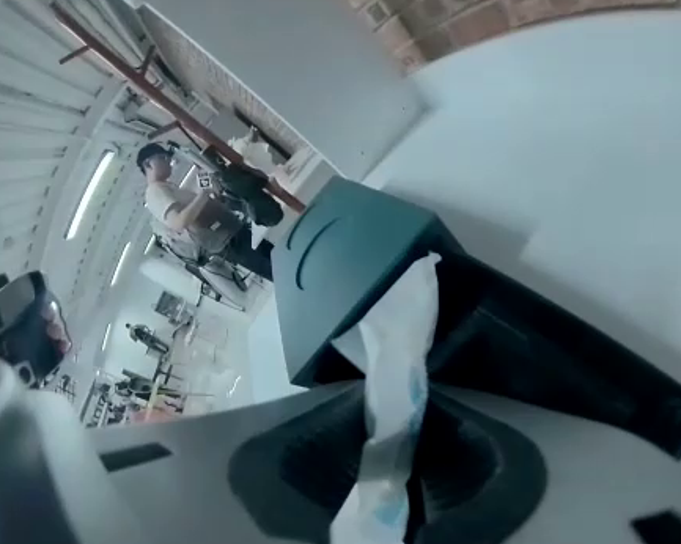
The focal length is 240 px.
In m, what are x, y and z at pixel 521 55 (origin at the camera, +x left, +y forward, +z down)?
(-0.212, 0.175, -0.276)

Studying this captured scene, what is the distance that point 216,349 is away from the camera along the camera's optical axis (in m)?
3.24

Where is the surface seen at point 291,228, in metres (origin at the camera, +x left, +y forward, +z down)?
(0.071, 0.343, -0.062)

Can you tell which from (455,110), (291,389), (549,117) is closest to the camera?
(549,117)

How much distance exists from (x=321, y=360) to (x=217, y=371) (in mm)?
3488

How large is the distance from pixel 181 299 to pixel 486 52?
15.733 ft

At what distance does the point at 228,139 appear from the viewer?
1989mm

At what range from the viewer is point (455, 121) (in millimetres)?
300

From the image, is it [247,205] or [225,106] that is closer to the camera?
[247,205]

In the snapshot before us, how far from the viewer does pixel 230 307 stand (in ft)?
11.23

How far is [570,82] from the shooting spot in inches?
5.51

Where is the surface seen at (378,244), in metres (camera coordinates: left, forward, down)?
(-0.026, 0.164, -0.019)

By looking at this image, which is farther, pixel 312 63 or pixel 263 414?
pixel 312 63

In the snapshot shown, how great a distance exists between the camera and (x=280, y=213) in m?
0.69

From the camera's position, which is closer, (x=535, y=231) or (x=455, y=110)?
(x=535, y=231)

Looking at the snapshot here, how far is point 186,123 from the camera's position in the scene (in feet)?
1.65

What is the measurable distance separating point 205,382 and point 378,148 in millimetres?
3775

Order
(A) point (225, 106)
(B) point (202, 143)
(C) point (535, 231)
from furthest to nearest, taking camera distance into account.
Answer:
(A) point (225, 106), (B) point (202, 143), (C) point (535, 231)

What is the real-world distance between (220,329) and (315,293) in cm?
368.7

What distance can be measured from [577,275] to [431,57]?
0.50m

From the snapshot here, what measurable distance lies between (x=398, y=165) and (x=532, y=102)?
0.715ft

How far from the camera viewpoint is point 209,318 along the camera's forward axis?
369.8 centimetres

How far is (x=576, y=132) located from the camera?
0.436ft
